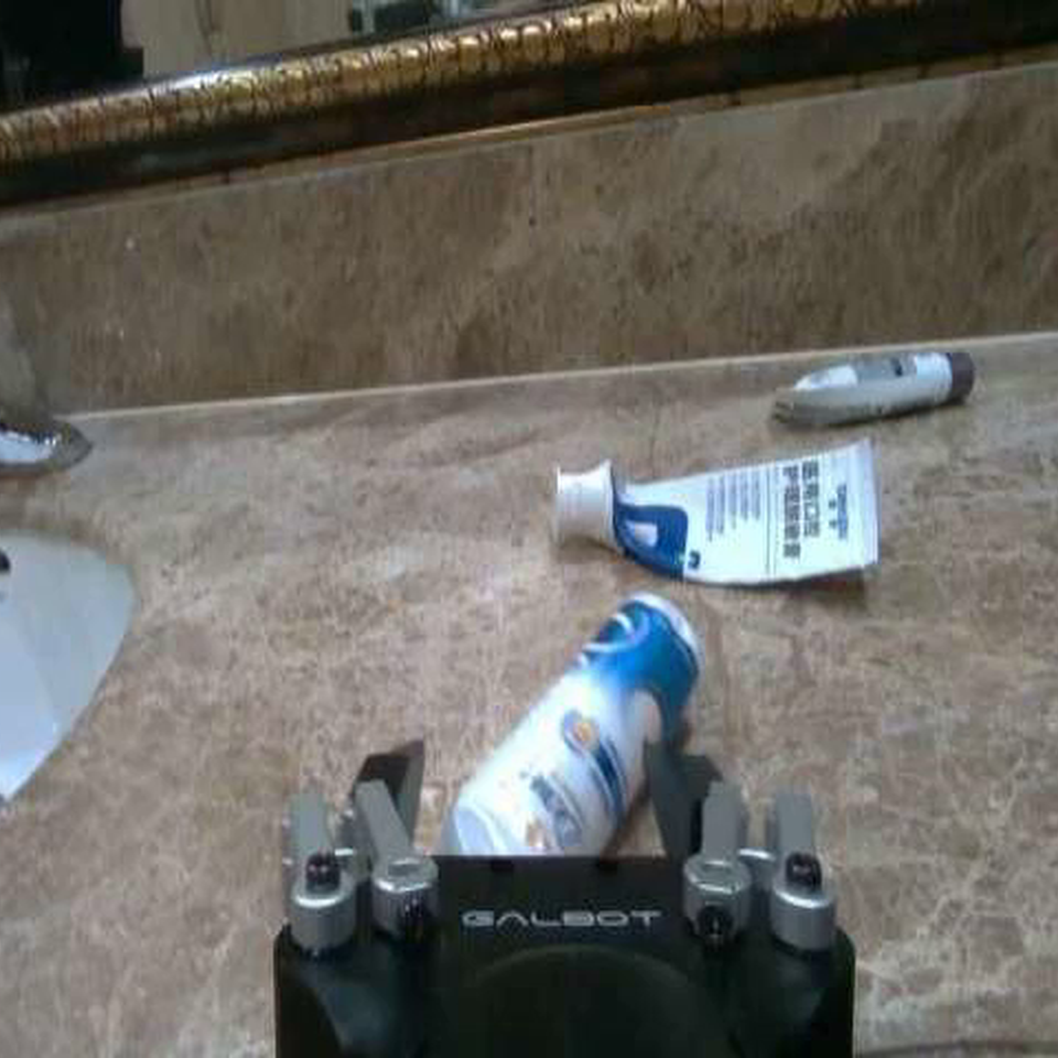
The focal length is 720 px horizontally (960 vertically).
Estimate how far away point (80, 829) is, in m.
0.274
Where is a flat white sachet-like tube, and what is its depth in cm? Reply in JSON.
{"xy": [726, 519], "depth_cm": 34.1}
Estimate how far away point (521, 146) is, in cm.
46.9
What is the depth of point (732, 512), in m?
0.341
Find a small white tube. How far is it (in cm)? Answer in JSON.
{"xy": [876, 391], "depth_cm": 39.9}
